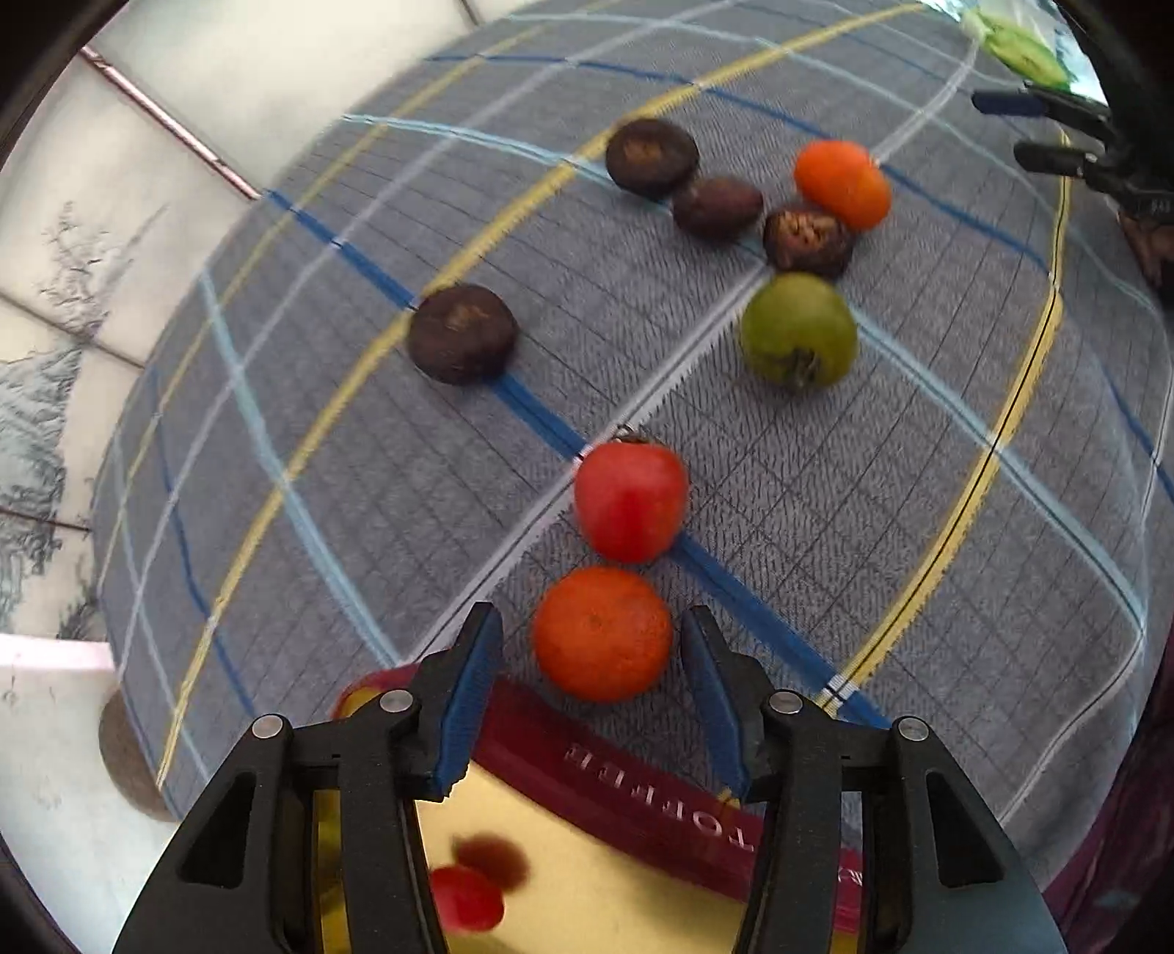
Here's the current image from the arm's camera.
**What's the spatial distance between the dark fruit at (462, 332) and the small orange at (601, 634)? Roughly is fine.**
around 10cm

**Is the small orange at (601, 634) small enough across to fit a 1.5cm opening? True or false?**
false

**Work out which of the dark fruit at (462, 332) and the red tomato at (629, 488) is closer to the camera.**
the red tomato

